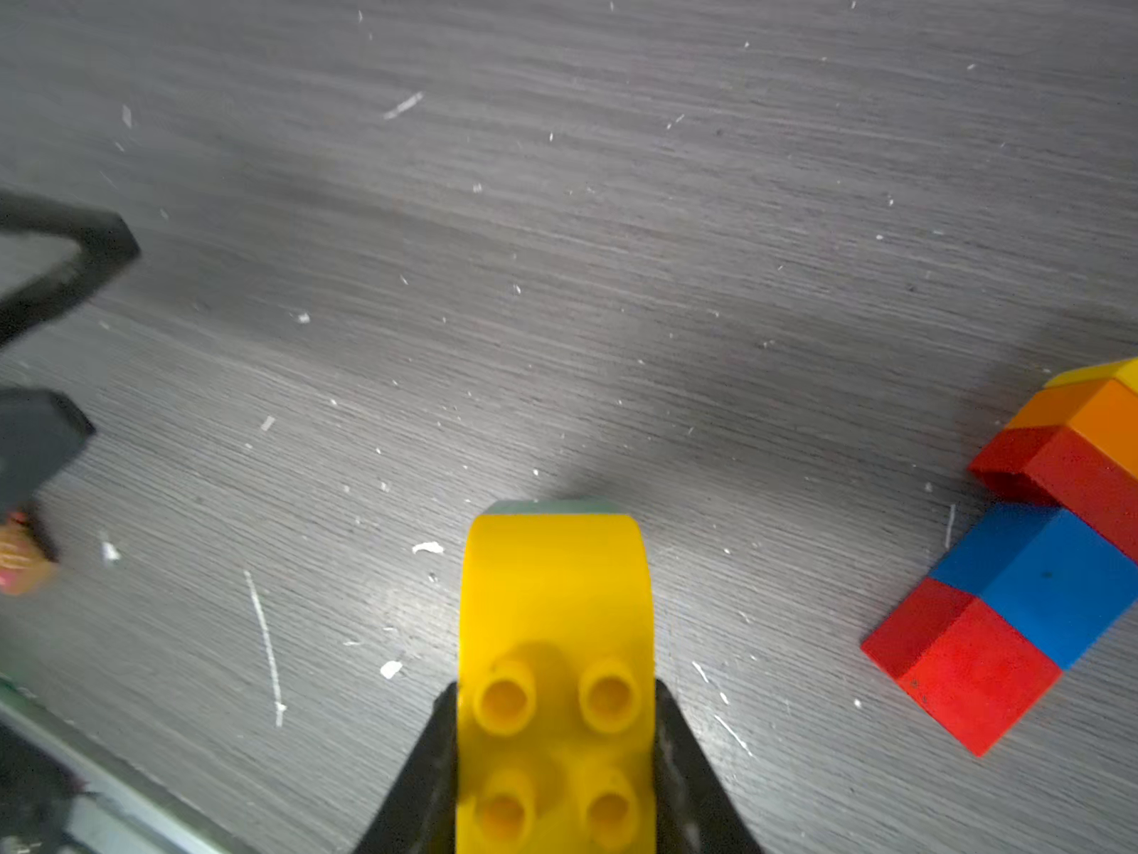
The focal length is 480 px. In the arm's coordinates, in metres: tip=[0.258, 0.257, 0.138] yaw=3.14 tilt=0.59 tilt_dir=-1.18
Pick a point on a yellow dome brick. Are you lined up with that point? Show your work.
Yellow dome brick: at (558, 592)
Going straight down, the gripper lands at: (566, 703)
Offset right in the picture ≈ 0.003 m
Offset up in the picture ≈ 0.024 m
Picture right, in the arm's axes = (cos(yaw), sin(yaw)) = (cos(3.14), sin(3.14)) = (-1.000, 0.002)
Picture up, in the arm's axes = (-sin(yaw), cos(yaw)) = (-0.002, -1.000)
Move = offset right * picture right + offset up * picture up = 0.003 * (-1.000, 0.002) + 0.024 * (-0.002, -1.000) = (-0.003, -0.024) m
New position = tip + move = (0.258, 0.257) + (-0.003, -0.024) = (0.255, 0.233) m
Distance to move = sqrt((-0.003)^2 + (-0.024)^2) = 0.024 m
Lined up (within 0.02 m)? 0.024 >= 0.02, so no
